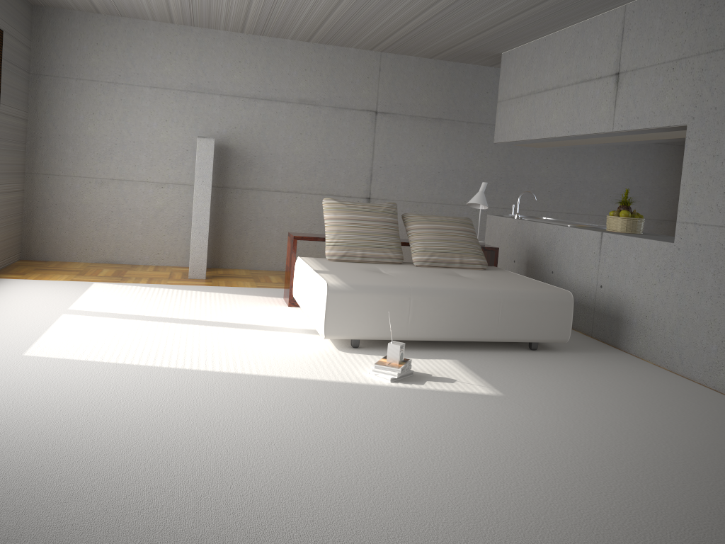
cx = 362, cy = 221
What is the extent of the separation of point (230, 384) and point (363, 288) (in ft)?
4.50

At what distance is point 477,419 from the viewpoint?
11.7ft

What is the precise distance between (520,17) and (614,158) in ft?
13.7

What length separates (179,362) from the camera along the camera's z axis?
13.8 ft

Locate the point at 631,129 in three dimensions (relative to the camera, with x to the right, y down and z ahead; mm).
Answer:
(2429, -828, 5643)

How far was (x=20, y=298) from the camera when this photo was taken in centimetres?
570

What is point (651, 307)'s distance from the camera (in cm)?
525

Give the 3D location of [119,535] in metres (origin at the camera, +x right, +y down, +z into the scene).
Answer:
(-0.85, 1.09, 2.18)

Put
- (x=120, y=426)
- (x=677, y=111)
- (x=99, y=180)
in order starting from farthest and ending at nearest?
(x=99, y=180) → (x=677, y=111) → (x=120, y=426)

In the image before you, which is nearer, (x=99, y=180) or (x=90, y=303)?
(x=90, y=303)

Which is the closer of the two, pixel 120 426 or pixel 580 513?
pixel 580 513

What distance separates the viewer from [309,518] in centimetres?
239

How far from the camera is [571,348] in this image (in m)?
5.46

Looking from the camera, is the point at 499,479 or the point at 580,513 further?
the point at 499,479

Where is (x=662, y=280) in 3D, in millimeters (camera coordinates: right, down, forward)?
(2462, 478, 5140)

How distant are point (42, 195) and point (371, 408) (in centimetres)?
602

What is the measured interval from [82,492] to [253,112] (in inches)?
255

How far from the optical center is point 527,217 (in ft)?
27.4

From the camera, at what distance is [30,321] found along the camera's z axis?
16.2ft

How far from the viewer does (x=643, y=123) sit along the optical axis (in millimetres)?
5486

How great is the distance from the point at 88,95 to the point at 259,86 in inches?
84.6

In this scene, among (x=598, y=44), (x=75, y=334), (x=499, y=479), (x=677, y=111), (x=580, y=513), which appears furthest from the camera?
(x=598, y=44)

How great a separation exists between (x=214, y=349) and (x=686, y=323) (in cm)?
361
